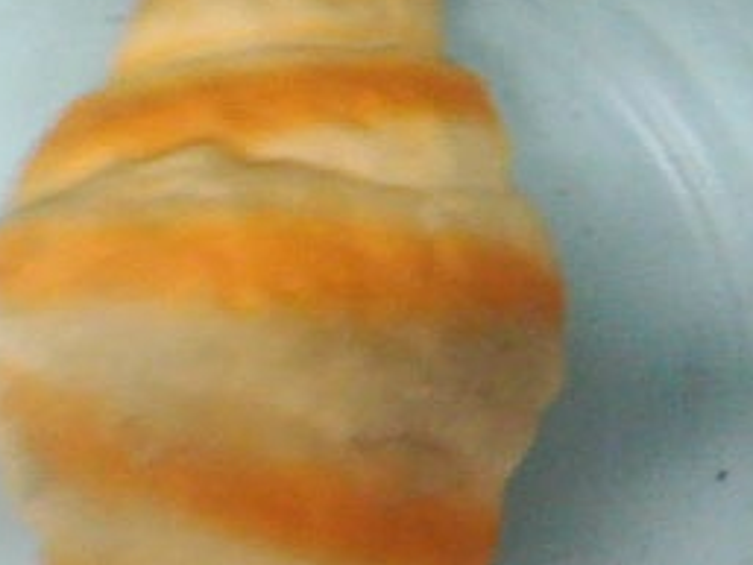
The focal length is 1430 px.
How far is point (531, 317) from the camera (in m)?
0.20
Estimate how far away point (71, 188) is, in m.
0.18
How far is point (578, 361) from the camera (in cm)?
23.4
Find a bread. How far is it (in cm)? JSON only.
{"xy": [265, 300], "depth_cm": 17.5}
